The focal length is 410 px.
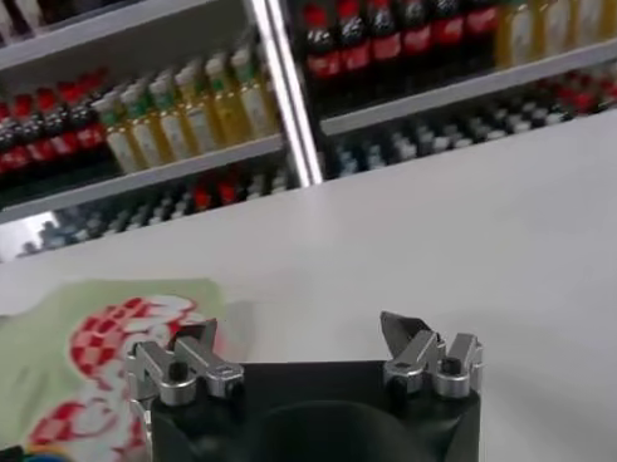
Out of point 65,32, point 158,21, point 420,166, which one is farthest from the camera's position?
point 158,21

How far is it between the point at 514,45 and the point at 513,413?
0.97m

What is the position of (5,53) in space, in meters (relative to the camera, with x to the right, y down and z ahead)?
(-0.708, -0.415, 0.924)

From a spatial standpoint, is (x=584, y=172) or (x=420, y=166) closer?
(x=584, y=172)

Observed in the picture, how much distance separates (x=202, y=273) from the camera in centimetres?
40.8

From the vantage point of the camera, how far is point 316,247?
0.39m

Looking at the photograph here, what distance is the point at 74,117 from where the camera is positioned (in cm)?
100.1

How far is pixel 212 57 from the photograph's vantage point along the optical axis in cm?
106.0

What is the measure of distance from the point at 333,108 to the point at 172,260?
69.4 cm

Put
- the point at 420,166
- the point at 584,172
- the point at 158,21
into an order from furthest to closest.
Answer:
the point at 158,21
the point at 420,166
the point at 584,172

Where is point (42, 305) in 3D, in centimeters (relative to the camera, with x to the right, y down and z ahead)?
(-27.8, 7.8, 41.4)

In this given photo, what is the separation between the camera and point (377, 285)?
32.4cm

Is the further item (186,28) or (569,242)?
(186,28)

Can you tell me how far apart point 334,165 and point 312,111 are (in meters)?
0.28

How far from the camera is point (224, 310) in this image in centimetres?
34.5

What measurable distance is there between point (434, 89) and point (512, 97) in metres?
0.37

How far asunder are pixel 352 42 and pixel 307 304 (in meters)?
0.80

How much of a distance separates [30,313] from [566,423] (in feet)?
1.53

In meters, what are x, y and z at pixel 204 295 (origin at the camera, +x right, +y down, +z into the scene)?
(-0.095, 0.058, 0.368)

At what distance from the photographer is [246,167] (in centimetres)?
126.3

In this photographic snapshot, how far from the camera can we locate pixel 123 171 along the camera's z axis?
3.520 feet

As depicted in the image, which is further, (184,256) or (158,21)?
(158,21)

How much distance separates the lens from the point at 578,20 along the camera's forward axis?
3.039 feet
